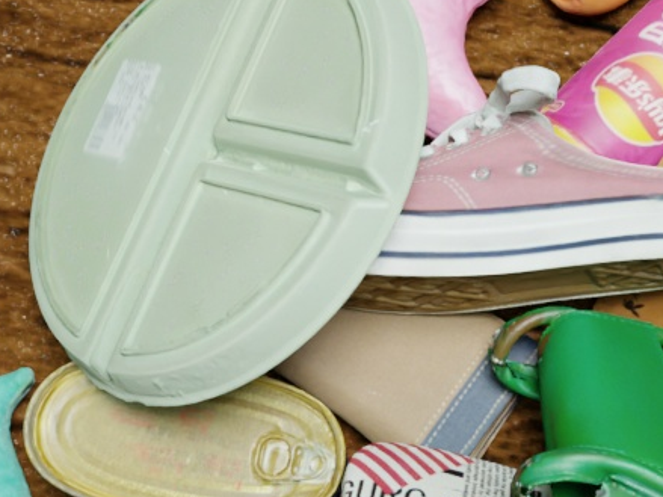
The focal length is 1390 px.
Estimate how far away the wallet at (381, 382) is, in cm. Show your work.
Opposite edges: (276, 372), (495, 377)
Real span ≈ 10.8 cm
Span in the image = √((495 − 276)² + (377 − 372)²) = 219 px
Distance = focal length × real span / span in the image = 1390 × 10.8 / 219 = 68.5 cm
